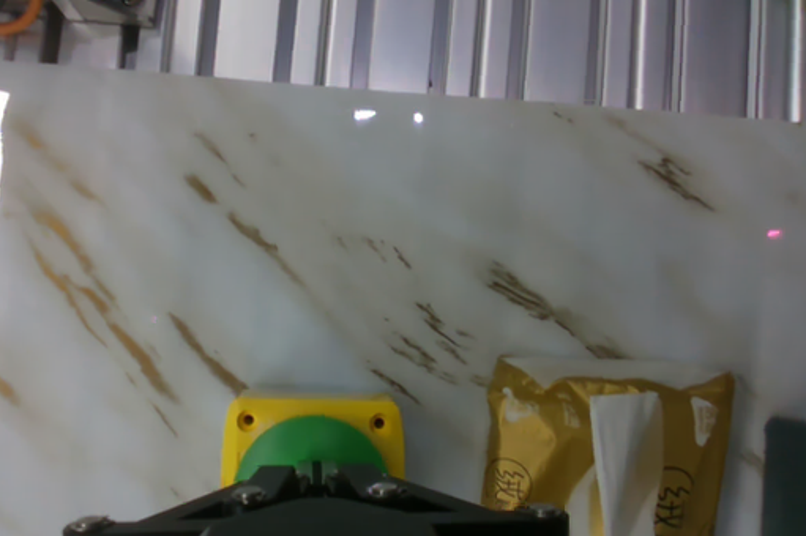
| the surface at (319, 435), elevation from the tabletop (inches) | 4.0 |
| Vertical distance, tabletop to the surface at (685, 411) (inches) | 2.5 |
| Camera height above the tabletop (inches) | 14.0 |
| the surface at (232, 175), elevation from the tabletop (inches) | 0.0 |
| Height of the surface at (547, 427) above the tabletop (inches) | 1.6 |
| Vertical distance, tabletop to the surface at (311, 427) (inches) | 3.9 |
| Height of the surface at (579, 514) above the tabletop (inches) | 2.3 |
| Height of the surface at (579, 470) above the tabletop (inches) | 2.2 |
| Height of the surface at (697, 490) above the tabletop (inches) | 2.1 |
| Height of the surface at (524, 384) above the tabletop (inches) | 1.4 |
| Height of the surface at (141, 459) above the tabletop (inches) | 0.0 |
